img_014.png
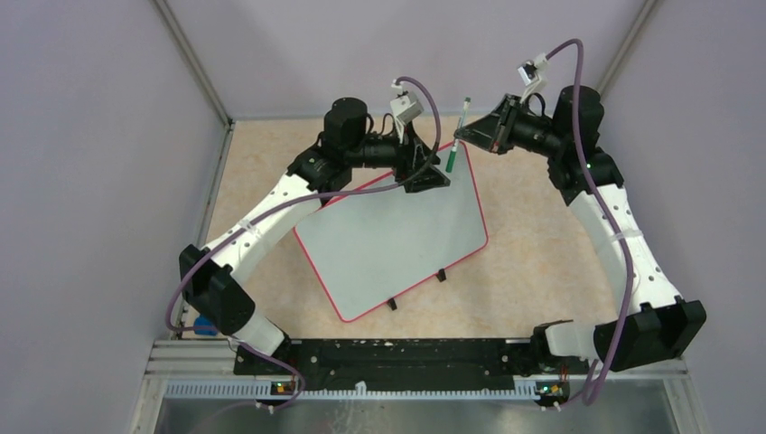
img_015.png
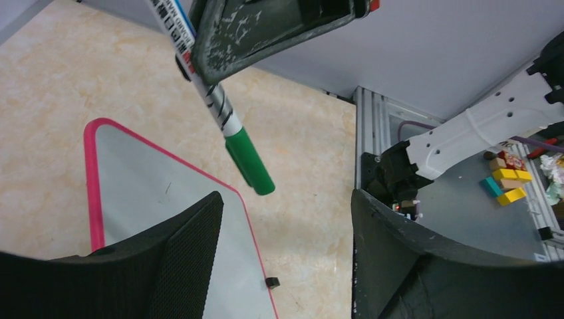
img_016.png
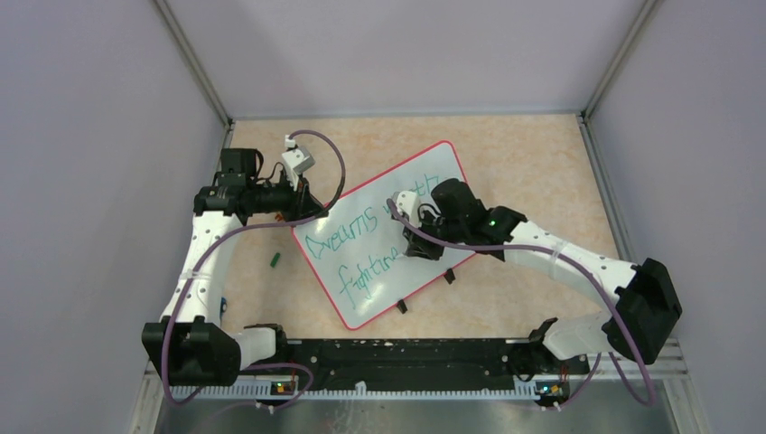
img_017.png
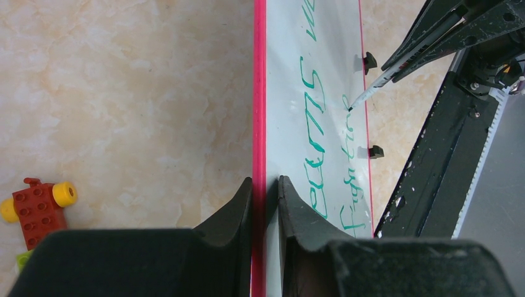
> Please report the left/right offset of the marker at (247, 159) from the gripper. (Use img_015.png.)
left by 1.9 cm
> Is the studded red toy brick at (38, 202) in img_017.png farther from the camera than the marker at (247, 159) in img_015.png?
yes
